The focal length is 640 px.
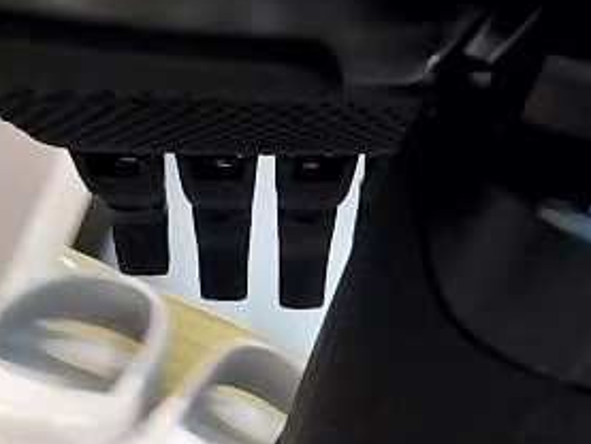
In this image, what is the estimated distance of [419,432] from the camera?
0.063 m

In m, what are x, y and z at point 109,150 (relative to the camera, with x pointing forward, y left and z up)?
(0.093, 0.026, 0.010)

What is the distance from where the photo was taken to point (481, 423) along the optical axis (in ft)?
0.199

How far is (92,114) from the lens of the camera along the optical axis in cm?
8.1

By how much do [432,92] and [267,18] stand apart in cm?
1.7

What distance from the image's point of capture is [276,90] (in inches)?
2.60

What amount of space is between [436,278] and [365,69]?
2.0 cm

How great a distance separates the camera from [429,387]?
62mm

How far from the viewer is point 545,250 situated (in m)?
0.055

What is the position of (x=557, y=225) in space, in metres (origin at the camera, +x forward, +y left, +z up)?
(0.054, -0.021, 0.000)

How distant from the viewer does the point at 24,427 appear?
23.2 centimetres

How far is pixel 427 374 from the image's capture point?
0.062 meters

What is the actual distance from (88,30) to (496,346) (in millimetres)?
46

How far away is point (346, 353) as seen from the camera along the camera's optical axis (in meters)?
0.068

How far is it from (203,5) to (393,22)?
16mm

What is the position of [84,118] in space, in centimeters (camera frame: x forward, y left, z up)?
(8.2, 2.6, 1.3)
